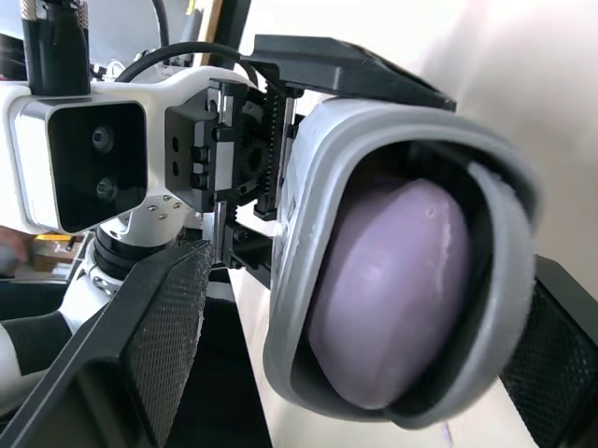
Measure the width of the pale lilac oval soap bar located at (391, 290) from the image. Around 24 millimeters.
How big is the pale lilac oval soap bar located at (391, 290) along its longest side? Around 41 millimeters.
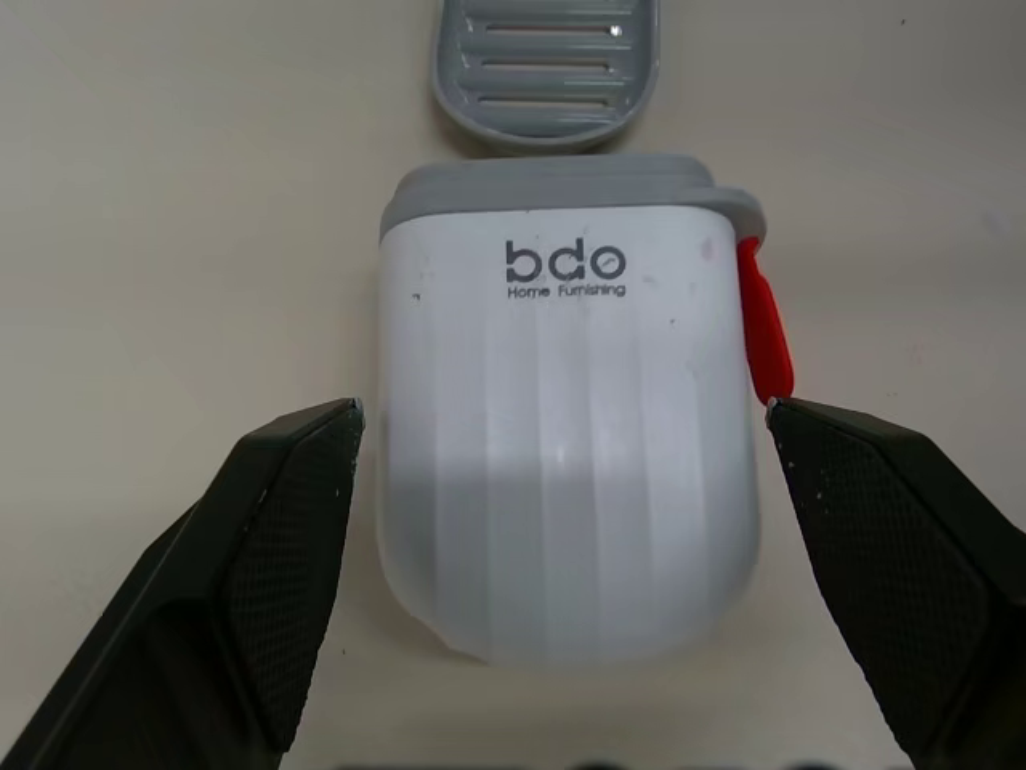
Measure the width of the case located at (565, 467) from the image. Around 60 millimeters.
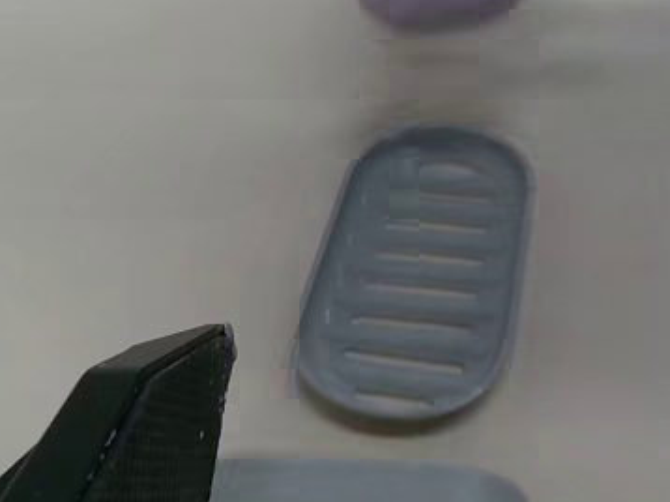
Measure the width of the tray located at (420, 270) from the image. Around 58 millimeters.
